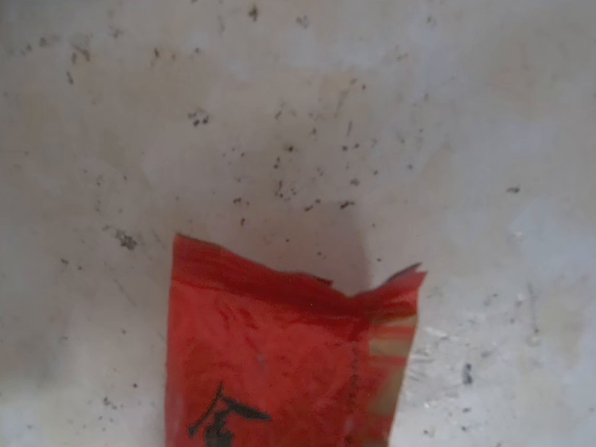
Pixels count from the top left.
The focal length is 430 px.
- What distance is the loose red tea bag at 282,420 from the camera at? Roughly is fine.
- Roughly 3 inches.
- Can you measure the loose red tea bag at 282,420 to the point at 584,24? Roughly is fine.
- Roughly 4 inches.
- Any idea how far the point at 165,96 is from the point at 546,317? Roughly is fine.
- Roughly 4 inches.
- how far away is the point at 403,77 from the camera in this shot
Roughly is fine.
- Roughly 4 inches.
- How long would a straight line from the point at 464,122 to the point at 139,100 be? Roughly is fine.
- Roughly 3 inches.
